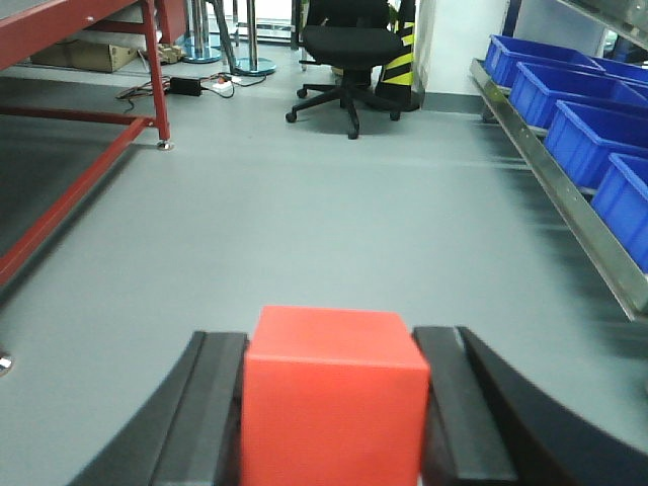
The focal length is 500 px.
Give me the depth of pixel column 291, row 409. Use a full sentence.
Looking through the camera, pixel column 291, row 409 is about 0.09 m away.
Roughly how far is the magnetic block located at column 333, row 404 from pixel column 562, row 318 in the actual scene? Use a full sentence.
The direct distance between the magnetic block located at column 333, row 404 and pixel column 562, row 318 works out to 1.67 m.
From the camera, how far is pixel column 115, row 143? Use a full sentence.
The distance between the camera and pixel column 115, row 143 comes out to 2.06 m.
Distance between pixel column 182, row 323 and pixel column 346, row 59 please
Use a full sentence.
Measured point to point, pixel column 182, row 323 and pixel column 346, row 59 are 1.47 m apart.
